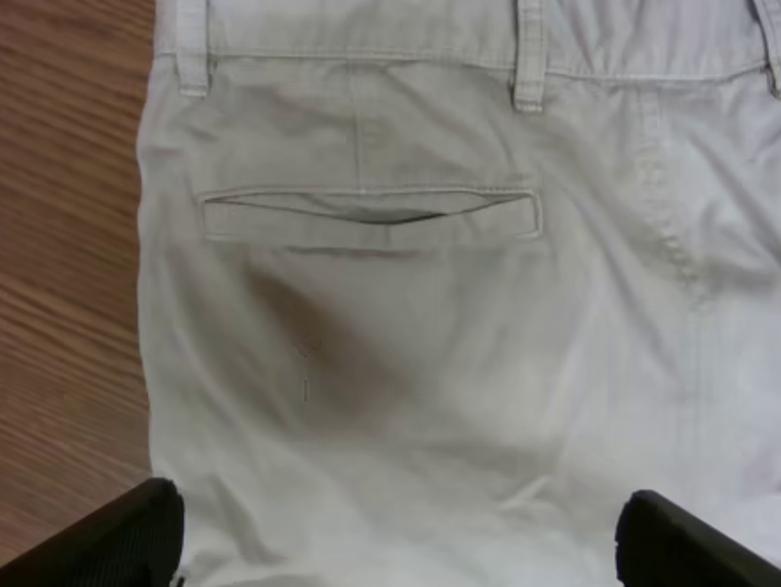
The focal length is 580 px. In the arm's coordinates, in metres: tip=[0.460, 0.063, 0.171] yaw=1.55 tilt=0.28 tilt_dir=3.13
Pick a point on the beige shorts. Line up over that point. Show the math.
Beige shorts: at (553, 221)
Spot straight below the gripper: (403, 318)
Offset right in the image ≈ 0.067 m
Offset up in the image ≈ 0.044 m
Image right, in the arm's axes = (cos(yaw), sin(yaw)) = (cos(1.55), sin(1.55)) = (0.021, 1.000)
Image up, in the arm's axes = (-sin(yaw), cos(yaw)) = (-1.000, 0.021)
Move = offset right × image right + offset up × image up = 0.067 × (0.021, 1.000) + 0.044 × (-1.000, 0.021) = (-0.043, 0.068) m
Target = tip + move = (0.460, 0.063) + (-0.043, 0.068) = (0.417, 0.131) m
Distance to move = √((-0.043)² + 0.068²) = 0.080 m
Lined up already (within 0.02 m)? 0.080 ≥ 0.02, so no
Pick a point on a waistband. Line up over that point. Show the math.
Waistband: at (624, 34)
Spot straight below the gripper: (403, 318)
Offset right in the image ≈ 0.093 m
Offset up in the image ≈ 0.125 m
Image right, in the arm's axes = (cos(yaw), sin(yaw)) = (cos(1.55), sin(1.55)) = (0.021, 1.000)
Image up, in the arm's axes = (-sin(yaw), cos(yaw)) = (-1.000, 0.021)
Move = offset right × image right + offset up × image up = 0.093 × (0.021, 1.000) + 0.125 × (-1.000, 0.021) = (-0.123, 0.096) m
Target = tip + move = (0.460, 0.063) + (-0.123, 0.096) = (0.337, 0.159) m
Distance to move = √((-0.123)² + 0.096²) = 0.156 m
Lined up already (within 0.02 m)? 0.156 ≥ 0.02, so no
